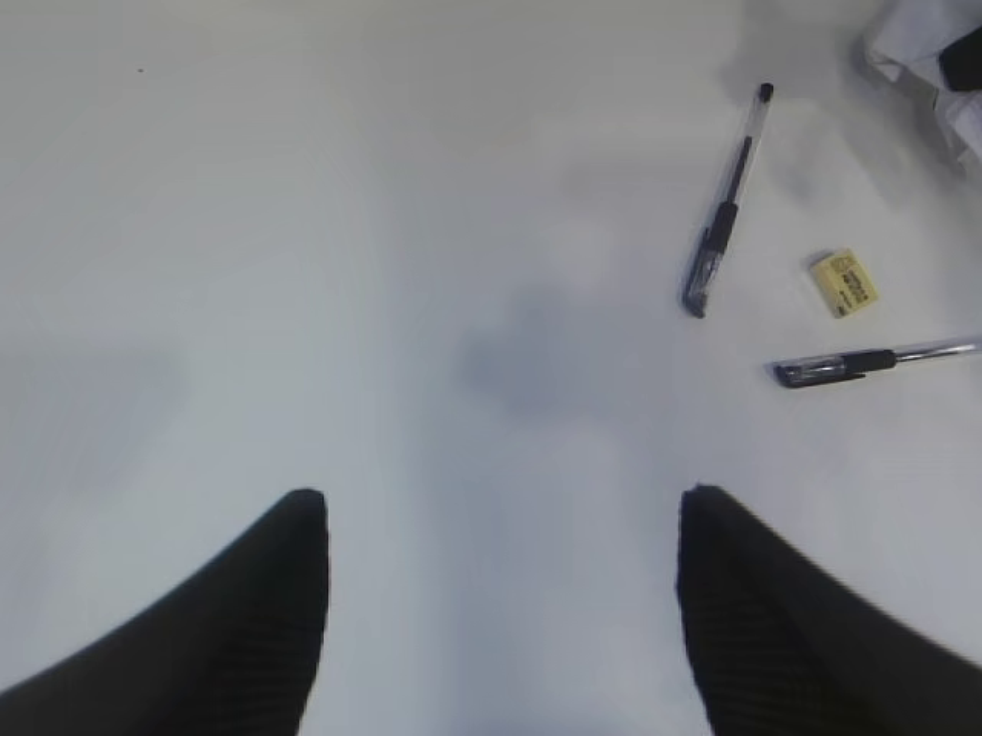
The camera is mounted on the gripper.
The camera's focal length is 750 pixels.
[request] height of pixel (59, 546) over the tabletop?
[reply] Its height is 0.0 centimeters.
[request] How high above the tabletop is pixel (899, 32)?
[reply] It's 3.6 centimeters up.
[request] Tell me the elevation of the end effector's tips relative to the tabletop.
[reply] I'd estimate 23.0 centimeters.
